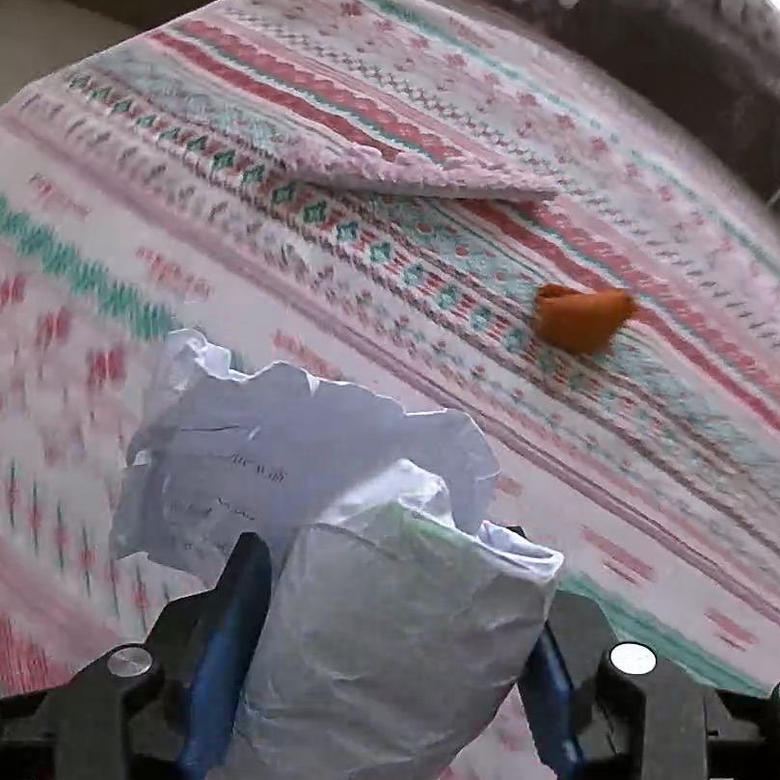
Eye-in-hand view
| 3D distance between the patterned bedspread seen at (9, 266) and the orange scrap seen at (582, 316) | 247 mm |
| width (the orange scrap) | 31 mm |
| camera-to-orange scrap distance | 255 mm |
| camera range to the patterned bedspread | 202 mm |
